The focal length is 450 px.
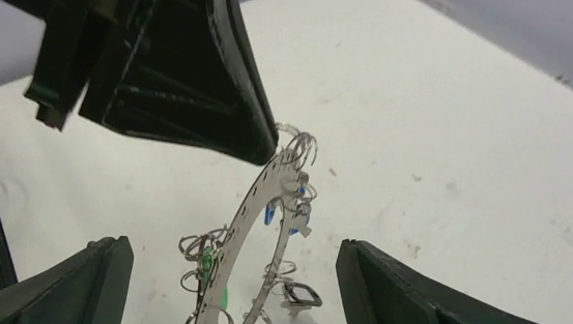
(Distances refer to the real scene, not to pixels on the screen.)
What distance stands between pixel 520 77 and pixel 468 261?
0.326 meters

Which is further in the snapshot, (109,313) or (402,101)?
(402,101)

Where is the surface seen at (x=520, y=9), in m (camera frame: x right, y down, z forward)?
(0.338, -0.220, 0.702)

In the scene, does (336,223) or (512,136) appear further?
(512,136)

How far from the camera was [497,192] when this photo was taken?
505mm

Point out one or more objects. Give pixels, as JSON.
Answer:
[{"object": "keyring", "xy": [261, 202]}]

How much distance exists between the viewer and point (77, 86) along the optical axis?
157mm

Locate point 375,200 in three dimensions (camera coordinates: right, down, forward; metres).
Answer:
(0.094, 0.042, 0.492)

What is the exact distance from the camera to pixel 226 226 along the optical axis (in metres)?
0.459

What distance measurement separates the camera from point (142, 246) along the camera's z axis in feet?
1.446

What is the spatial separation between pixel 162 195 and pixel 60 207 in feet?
0.371

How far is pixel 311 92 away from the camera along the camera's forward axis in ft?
2.027

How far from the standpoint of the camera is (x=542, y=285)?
0.430 metres

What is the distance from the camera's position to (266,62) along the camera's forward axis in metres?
0.662

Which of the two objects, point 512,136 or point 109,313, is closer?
point 109,313

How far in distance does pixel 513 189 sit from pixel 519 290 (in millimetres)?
125

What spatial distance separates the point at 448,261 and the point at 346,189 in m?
0.125

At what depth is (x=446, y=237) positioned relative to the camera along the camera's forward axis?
0.463 metres
